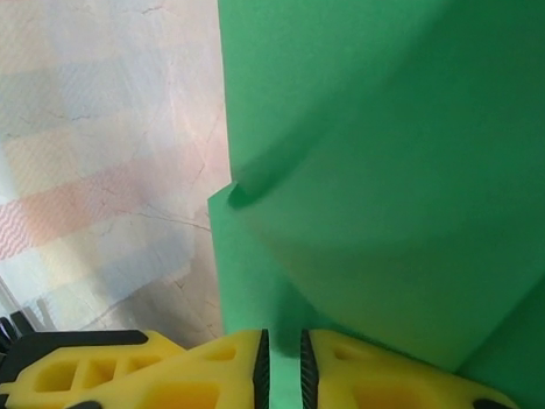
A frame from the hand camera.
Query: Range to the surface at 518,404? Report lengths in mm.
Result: 64 mm
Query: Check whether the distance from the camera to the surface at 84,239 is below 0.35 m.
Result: yes
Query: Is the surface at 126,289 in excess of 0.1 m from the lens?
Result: yes
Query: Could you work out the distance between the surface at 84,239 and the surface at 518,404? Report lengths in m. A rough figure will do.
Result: 0.18 m
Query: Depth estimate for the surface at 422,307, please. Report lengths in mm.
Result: 70 mm
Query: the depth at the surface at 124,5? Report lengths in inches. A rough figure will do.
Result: 4 in
